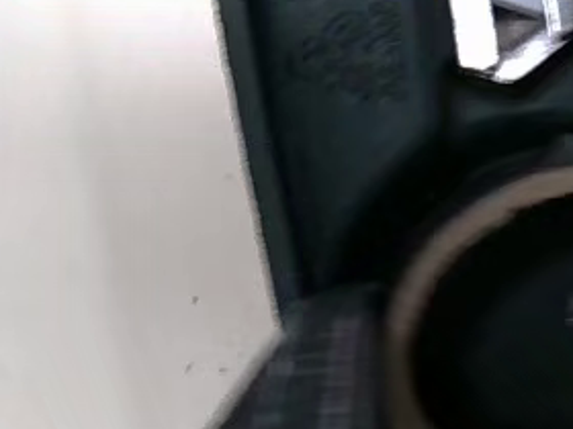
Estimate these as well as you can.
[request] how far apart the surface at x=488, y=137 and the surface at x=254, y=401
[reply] The distance is about 4.4 centimeters.
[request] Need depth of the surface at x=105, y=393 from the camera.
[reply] Roughly 13.4 centimeters from the viewpoint.
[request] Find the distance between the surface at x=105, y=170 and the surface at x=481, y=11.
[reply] My estimate is 6.6 centimeters.
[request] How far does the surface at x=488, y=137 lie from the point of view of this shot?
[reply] Depth: 9.9 centimeters.
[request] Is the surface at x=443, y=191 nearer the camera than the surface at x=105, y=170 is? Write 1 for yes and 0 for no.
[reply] 1
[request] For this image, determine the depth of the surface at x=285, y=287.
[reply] Its depth is about 10.9 centimeters.
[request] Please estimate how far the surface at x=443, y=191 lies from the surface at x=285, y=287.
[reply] About 2.5 centimeters, straight-line.
